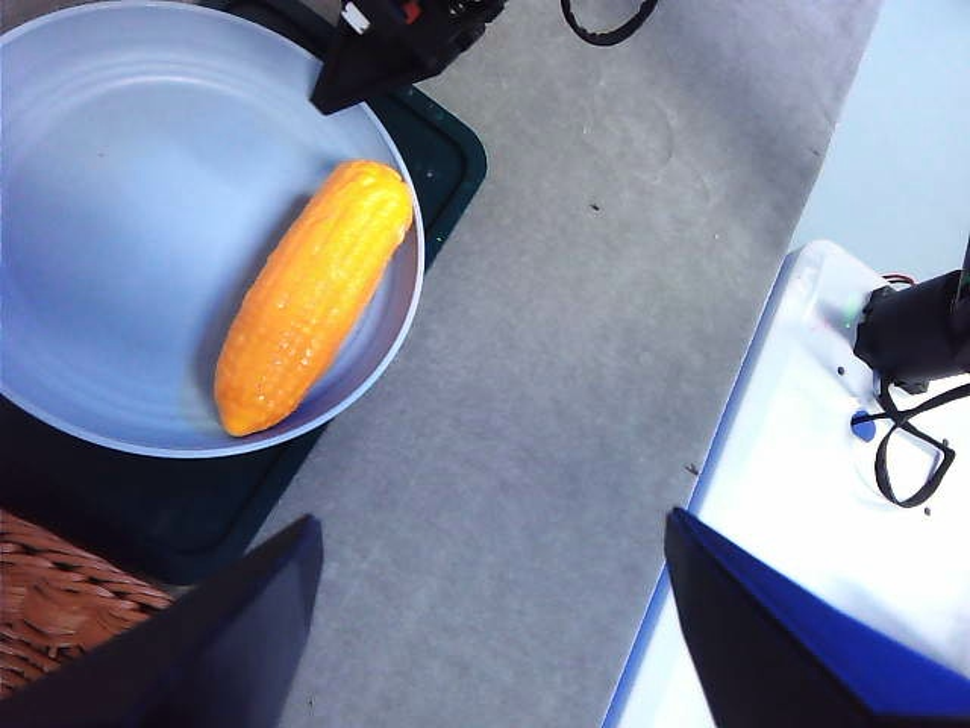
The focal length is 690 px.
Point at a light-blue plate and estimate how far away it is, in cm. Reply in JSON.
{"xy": [123, 182], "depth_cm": 31.7}
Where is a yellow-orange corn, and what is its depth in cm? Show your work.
Position in the image: (311, 296)
Edges: (225, 430), (389, 167)
Size in the image = √((389 − 225)² + (430 − 167)²) = 310 px
Actual size ≈ 13.9 cm
Depth = focal length × actual size / size in the image = 690 × 13.9 / 310 = 30.9 cm
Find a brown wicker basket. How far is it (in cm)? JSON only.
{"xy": [46, 608], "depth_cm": 24.4}
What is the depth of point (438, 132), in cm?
37.9
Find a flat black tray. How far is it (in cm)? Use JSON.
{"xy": [153, 502], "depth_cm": 29.5}
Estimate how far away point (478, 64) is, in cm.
40.2
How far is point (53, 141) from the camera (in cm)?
31.1
